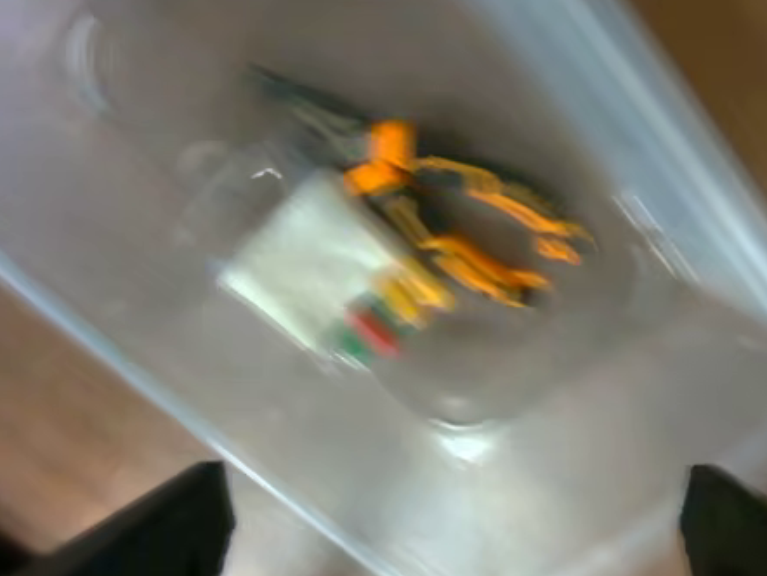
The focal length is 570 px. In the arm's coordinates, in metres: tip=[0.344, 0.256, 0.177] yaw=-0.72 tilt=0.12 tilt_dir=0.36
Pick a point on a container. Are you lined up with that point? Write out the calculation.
Container: at (78, 103)
Where the gripper would land: (430, 240)
Error right in the image ≈ -0.155 m
Error up in the image ≈ 0.060 m
Image right, in the arm's axes = (cos(yaw), sin(yaw)) = (cos(-0.72), sin(-0.72)) = (0.752, -0.659)
Image up, in the arm's axes = (-sin(yaw), cos(yaw)) = (0.659, 0.752)
Move = error right × image right + error up × image up = -0.155 × (0.752, -0.659) + 0.060 × (0.659, 0.752) = (-0.077, 0.147) m
Goal = tip + move = (0.344, 0.256) + (-0.077, 0.147) = (0.267, 0.403) m
Distance to move = √((-0.077)² + 0.147²) = 0.166 m
Lined up (within 0.02 m)? 0.166 ≥ 0.02, so no
